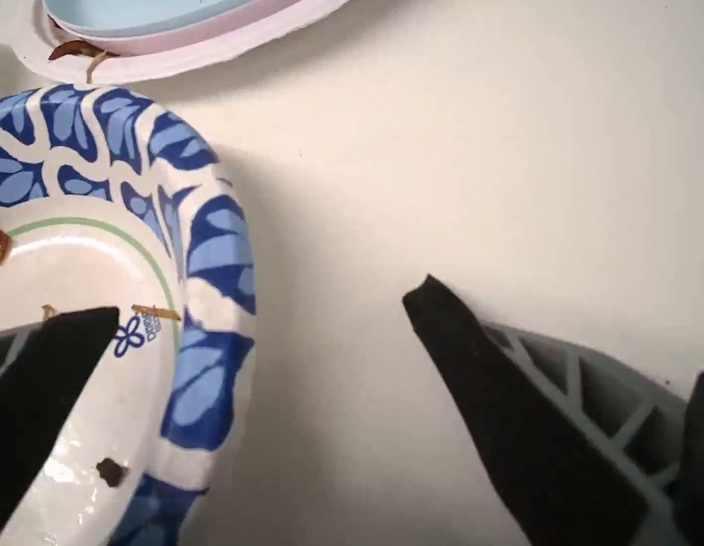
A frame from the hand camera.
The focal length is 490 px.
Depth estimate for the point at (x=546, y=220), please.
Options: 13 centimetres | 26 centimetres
13 centimetres
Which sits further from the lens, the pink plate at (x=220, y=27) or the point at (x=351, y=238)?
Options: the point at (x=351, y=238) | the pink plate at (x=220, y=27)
the pink plate at (x=220, y=27)
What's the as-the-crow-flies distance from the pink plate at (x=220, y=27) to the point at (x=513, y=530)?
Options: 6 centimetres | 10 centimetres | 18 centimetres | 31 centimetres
18 centimetres
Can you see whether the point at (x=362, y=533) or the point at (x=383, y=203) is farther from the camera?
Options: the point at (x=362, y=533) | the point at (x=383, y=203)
the point at (x=383, y=203)
